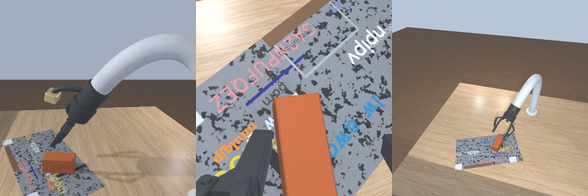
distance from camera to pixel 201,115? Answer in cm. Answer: Around 23.3 centimetres.
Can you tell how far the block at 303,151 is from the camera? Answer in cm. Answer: Depth: 19.3 centimetres.
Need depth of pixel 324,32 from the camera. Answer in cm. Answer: It's about 27.8 centimetres away.
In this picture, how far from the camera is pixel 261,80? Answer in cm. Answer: Its depth is about 25.1 centimetres.
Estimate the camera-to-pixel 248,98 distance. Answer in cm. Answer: The camera is 24.5 centimetres from pixel 248,98.
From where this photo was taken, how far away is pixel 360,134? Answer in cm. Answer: Roughly 25.5 centimetres.
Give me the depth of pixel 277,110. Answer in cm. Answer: Looks like 19.7 centimetres.
